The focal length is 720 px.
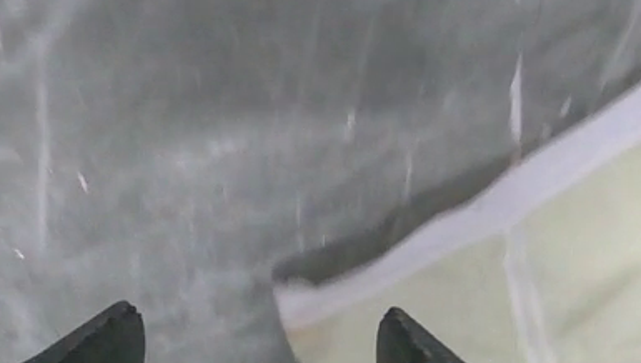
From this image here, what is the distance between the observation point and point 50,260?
204 mm

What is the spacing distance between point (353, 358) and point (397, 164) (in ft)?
0.227

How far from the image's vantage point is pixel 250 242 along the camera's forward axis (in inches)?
8.38

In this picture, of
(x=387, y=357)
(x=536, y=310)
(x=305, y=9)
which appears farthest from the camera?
(x=536, y=310)

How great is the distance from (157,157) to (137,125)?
10 mm

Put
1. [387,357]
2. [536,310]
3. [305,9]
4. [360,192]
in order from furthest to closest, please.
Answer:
[536,310]
[360,192]
[305,9]
[387,357]

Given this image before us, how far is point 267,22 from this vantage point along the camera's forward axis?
189 millimetres

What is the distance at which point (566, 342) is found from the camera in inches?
9.75

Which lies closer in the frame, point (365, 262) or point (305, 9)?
point (305, 9)

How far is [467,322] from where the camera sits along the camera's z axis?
0.237 m

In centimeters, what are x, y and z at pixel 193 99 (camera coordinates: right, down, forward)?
(-3.4, -2.2, 19.4)

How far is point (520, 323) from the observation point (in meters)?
0.241

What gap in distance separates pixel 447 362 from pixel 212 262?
11.6 centimetres

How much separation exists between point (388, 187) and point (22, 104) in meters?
0.104

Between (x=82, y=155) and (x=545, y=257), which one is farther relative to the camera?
(x=545, y=257)

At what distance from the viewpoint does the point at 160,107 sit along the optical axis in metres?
0.193

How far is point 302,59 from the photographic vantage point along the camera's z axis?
7.67 inches

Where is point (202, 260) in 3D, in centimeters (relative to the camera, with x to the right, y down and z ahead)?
(-3.5, 2.4, 21.2)

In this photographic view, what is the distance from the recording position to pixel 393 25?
0.195 m

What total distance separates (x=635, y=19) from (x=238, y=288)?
0.449ft

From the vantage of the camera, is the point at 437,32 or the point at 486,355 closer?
the point at 437,32

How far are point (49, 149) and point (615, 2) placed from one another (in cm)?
15.9

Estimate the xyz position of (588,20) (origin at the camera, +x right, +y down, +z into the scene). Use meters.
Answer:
(0.073, -0.044, 0.204)
